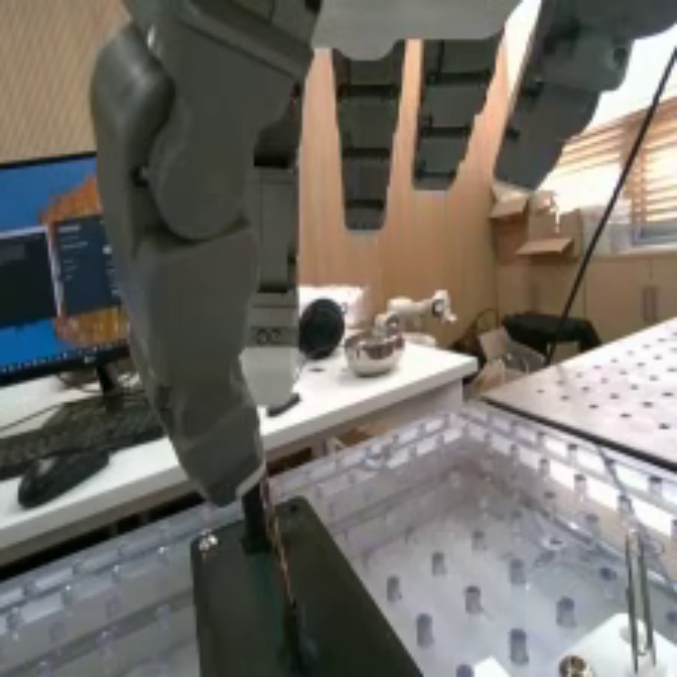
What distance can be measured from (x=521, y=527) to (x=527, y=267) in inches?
123.89

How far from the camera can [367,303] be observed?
1.209 metres

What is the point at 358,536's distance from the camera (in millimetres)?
229

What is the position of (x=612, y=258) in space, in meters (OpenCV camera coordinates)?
(1.615, -0.356, 2.466)

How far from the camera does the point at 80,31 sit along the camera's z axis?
2.221 meters

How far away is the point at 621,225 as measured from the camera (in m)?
2.485

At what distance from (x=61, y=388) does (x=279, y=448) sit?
826 millimetres

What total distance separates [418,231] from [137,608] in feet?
9.890

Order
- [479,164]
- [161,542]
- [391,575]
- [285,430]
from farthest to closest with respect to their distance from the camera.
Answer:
1. [479,164]
2. [285,430]
3. [161,542]
4. [391,575]

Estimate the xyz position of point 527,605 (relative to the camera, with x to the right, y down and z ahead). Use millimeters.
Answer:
(75, 82, 167)

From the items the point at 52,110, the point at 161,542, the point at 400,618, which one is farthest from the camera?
the point at 52,110

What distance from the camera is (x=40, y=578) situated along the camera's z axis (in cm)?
24.7

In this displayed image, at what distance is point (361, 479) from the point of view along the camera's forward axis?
284 mm

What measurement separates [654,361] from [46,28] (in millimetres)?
2854

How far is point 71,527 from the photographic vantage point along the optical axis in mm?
507

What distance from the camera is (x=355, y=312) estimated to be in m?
1.131

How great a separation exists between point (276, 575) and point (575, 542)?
0.141 metres

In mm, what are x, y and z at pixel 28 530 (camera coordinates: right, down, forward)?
(-370, 172, 484)

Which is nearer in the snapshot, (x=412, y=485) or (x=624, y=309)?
(x=412, y=485)

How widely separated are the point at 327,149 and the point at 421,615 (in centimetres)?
263.9

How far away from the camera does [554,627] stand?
0.156 meters

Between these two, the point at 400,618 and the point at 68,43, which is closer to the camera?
the point at 400,618

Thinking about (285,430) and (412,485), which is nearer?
(412,485)
